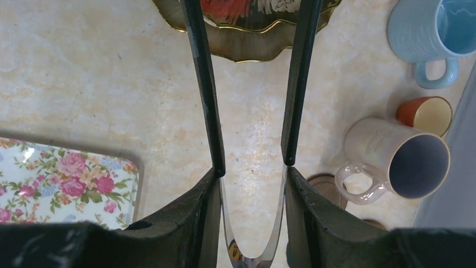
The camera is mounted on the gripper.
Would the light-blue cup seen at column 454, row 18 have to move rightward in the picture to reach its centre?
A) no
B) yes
A)

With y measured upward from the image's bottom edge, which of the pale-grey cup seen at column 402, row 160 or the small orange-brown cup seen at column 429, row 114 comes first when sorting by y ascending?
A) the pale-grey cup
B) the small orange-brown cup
A)

